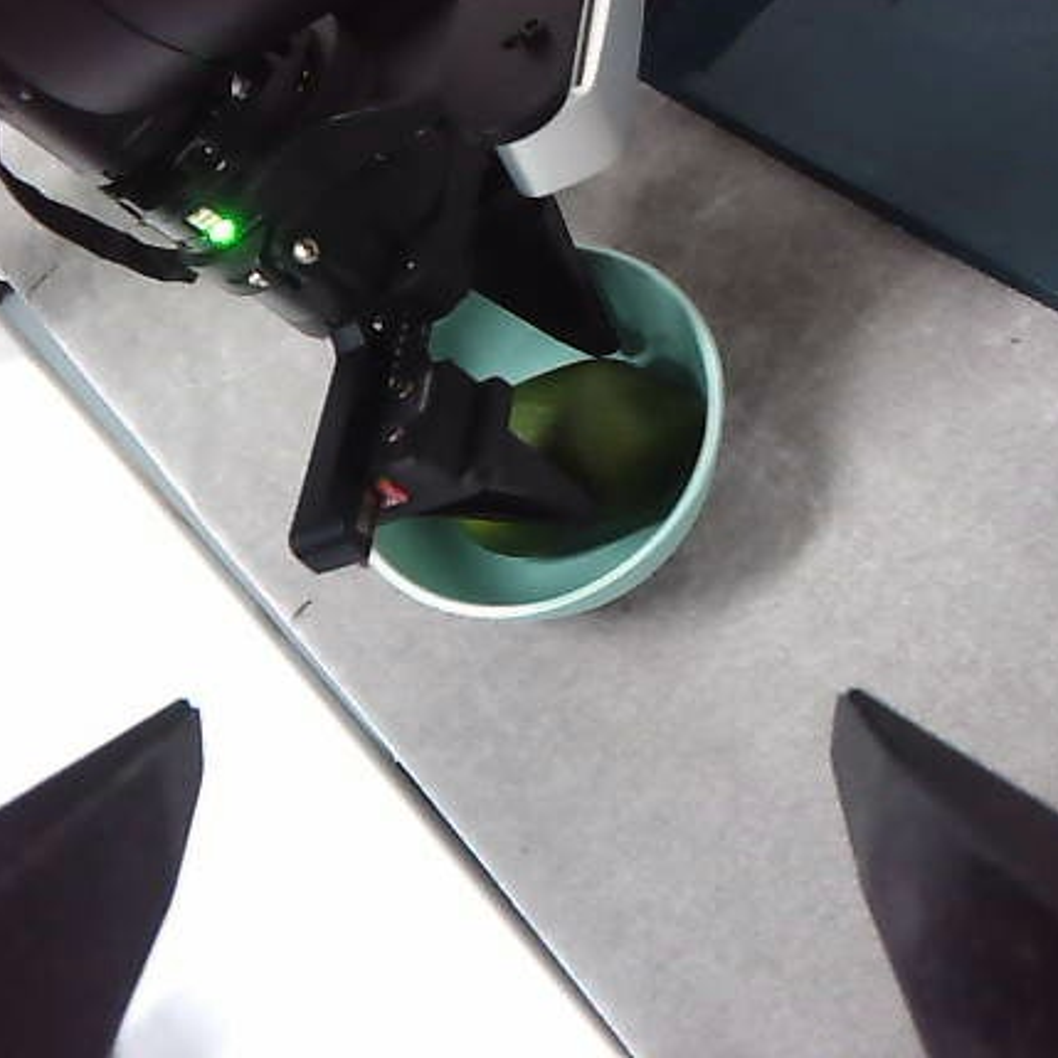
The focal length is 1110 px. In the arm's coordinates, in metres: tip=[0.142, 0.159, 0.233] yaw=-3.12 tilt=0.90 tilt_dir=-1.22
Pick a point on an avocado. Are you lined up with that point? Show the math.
Avocado: at (598, 455)
Spot straight below the gripper: (815, 902)
Gap right in the picture ≈ -0.041 m
Gap up in the picture ≈ 0.116 m
Picture right, in the arm's axes = (cos(yaw), sin(yaw)) = (cos(-3.12), sin(-3.12)) = (-1.000, -0.022)
Picture up, in the arm's axes = (-sin(yaw), cos(yaw)) = (0.022, -1.000)
Move = gap right × picture right + gap up × picture up = -0.041 × (-1.000, -0.022) + 0.116 × (0.022, -1.000) = (0.044, -0.115) m
Target = tip + move = (0.142, 0.159) + (0.044, -0.115) = (0.186, 0.044) m
Length of the move = √(0.044² + (-0.115)²) = 0.123 m
Lined up (within 0.02 m)? 0.123 ≥ 0.02, so no
